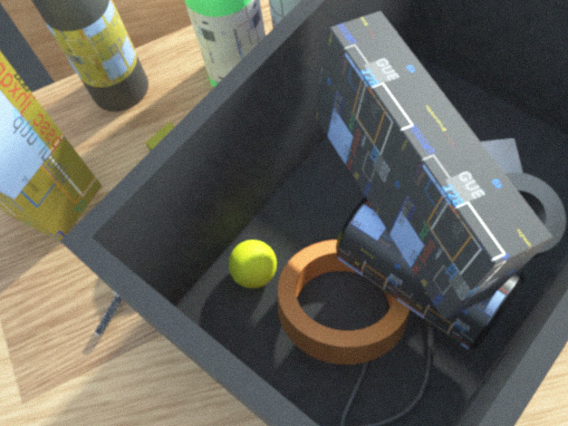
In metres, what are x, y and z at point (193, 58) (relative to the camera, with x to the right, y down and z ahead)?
(-0.095, -0.162, 0.633)

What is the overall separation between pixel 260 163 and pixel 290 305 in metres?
0.119

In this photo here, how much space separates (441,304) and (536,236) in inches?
3.30

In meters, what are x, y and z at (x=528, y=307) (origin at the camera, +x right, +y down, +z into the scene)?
(0.198, 0.077, 0.483)

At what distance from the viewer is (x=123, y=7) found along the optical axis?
99.3cm

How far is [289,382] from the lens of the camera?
474 millimetres

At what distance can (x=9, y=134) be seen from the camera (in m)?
0.442

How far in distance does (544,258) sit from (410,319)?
12.5 centimetres

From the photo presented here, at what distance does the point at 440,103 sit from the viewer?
13.72 inches

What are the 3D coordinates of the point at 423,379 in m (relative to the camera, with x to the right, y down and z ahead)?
(0.108, 0.128, 0.461)

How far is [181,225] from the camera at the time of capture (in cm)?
44.0

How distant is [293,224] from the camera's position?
0.534 m

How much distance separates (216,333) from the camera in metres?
0.497

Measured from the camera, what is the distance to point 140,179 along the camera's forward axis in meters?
0.373

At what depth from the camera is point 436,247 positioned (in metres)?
0.352

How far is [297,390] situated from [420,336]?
10.7cm
